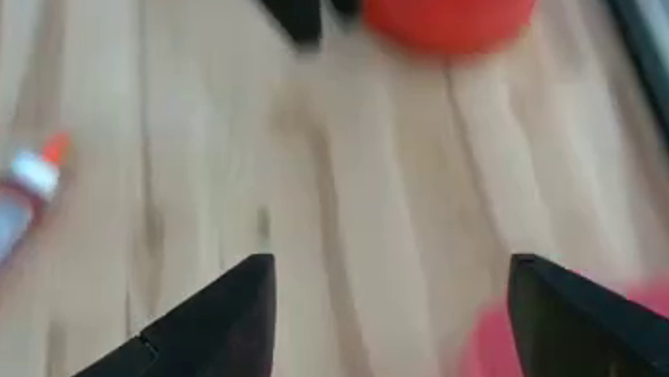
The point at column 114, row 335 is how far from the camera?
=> 35.9 cm
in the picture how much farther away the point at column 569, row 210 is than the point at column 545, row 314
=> 30.6 cm
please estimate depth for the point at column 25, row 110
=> 41.9 cm
